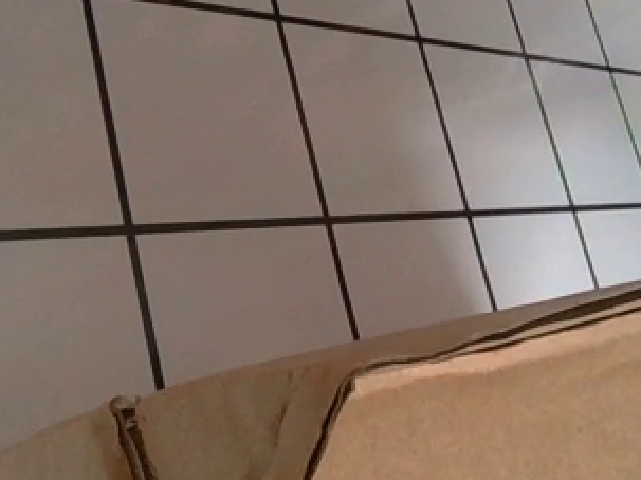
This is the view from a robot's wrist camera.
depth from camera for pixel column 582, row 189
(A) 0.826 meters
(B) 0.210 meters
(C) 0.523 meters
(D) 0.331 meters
C
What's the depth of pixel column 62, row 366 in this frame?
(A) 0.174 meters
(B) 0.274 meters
B
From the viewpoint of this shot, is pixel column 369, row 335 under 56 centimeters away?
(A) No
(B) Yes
B
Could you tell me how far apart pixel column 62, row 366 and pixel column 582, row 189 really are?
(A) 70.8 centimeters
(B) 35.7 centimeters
B
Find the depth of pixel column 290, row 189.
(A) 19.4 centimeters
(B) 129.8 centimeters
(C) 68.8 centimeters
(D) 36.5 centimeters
D
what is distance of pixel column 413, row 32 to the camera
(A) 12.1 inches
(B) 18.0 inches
B
